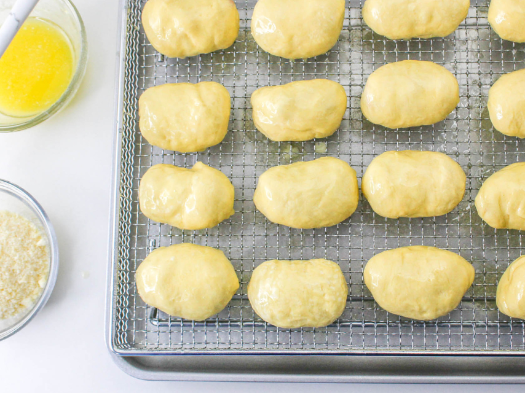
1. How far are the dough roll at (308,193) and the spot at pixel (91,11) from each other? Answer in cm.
~22.0 centimeters.
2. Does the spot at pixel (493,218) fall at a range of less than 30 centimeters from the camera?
Nope.
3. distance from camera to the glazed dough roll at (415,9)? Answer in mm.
~508 millimeters.
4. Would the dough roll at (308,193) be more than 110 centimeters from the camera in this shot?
Nope.
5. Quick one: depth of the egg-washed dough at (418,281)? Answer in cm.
~48.7 centimeters.
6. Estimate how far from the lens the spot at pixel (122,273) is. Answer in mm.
~520 millimeters.
